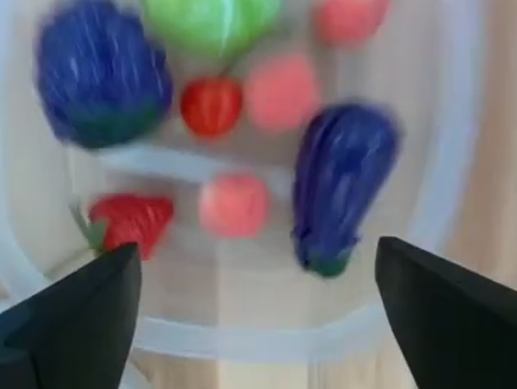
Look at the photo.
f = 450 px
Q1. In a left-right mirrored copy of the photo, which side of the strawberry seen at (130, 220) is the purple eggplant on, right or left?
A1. Left

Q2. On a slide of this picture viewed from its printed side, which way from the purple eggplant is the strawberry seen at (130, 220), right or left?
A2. Left

